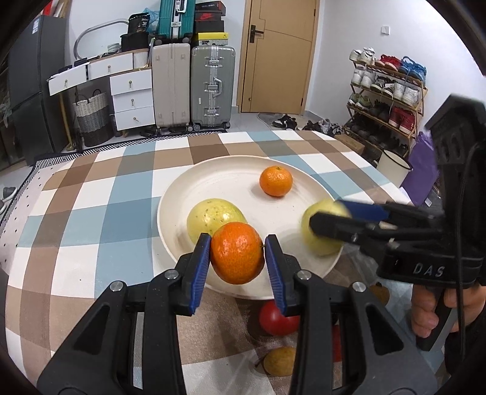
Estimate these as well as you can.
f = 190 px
[request] Measure the width of the small orange from the image. (Unit: centimetres) No need to be exact.
[reply] roughly 5 cm
[request] Which lies at a shorter distance from the camera: the shoe rack or the cream plate?
[reply] The cream plate is closer.
[request] Which is closest to the camera between the red fruit and the small orange?
[reply] The red fruit, it seems.
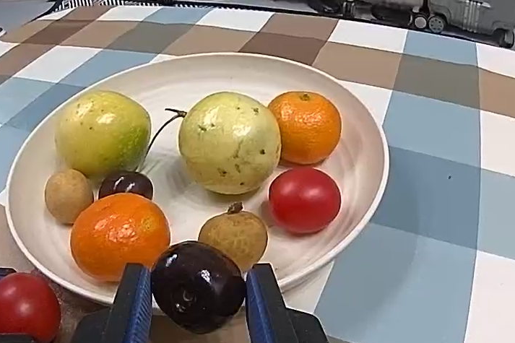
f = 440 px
[request] Measure the width of the dark cherry from the image. (Unit: centimetres) No need to be exact.
[reply] roughly 3 cm
